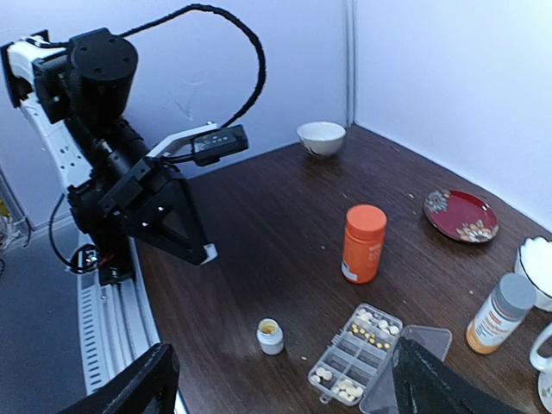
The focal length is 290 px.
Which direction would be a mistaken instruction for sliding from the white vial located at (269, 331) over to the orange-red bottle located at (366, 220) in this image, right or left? Left.
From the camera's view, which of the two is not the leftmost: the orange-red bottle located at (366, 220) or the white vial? The orange-red bottle.
